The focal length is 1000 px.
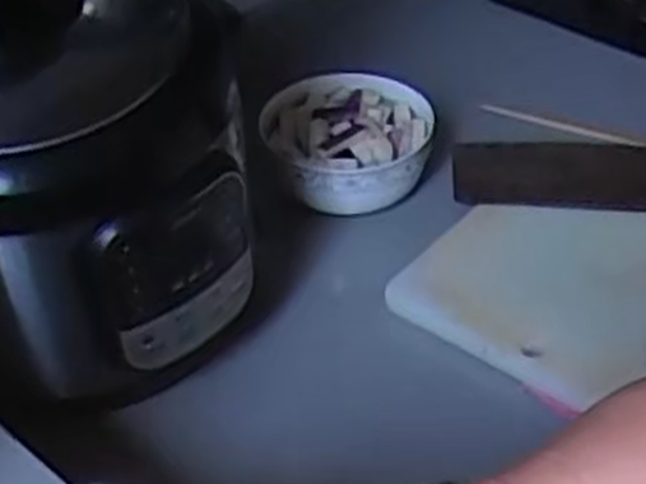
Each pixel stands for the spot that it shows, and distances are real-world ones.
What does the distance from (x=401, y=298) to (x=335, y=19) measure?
0.418 metres

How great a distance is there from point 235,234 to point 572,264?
264 millimetres

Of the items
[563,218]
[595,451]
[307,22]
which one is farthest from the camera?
[307,22]

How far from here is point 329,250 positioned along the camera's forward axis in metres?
0.843

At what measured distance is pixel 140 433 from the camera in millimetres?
708

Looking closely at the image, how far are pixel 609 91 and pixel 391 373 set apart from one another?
51.8 cm

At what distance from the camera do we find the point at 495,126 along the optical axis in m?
0.941

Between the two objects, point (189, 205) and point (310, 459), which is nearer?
point (189, 205)

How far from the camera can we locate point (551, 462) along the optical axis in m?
0.347

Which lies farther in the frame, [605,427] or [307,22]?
[307,22]

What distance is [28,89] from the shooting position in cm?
61.9

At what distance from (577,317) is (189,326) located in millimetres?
285

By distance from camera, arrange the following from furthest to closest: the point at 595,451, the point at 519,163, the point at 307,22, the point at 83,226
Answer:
1. the point at 307,22
2. the point at 519,163
3. the point at 83,226
4. the point at 595,451

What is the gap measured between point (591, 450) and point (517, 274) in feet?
1.366

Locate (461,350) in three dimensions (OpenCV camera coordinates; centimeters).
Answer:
(10.2, 8.0, 72.4)

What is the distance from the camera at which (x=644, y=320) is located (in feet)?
2.350

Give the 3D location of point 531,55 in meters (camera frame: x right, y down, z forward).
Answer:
(0.227, -0.202, 1.076)

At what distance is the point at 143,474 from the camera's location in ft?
2.259

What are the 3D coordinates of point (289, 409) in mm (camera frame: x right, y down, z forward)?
(-24, 122, 722)

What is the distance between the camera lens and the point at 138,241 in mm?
599

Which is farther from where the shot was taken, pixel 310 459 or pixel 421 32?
pixel 421 32

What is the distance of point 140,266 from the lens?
60.8 cm

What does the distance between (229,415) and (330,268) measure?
175 mm
